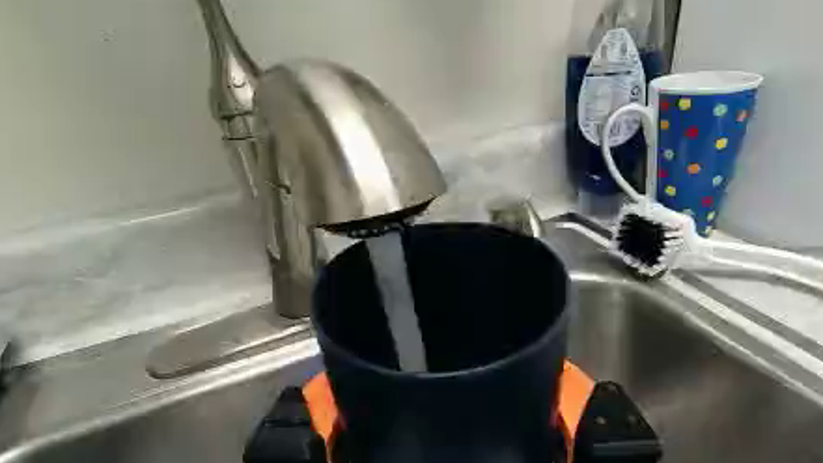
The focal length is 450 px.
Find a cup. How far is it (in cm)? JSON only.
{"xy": [697, 118], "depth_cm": 37.3}
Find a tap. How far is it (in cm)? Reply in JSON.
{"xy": [327, 155], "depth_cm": 14.4}
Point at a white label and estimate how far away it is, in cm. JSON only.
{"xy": [613, 81], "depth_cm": 43.2}
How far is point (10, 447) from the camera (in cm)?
29.8
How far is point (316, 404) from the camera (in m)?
0.14
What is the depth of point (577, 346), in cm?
43.5
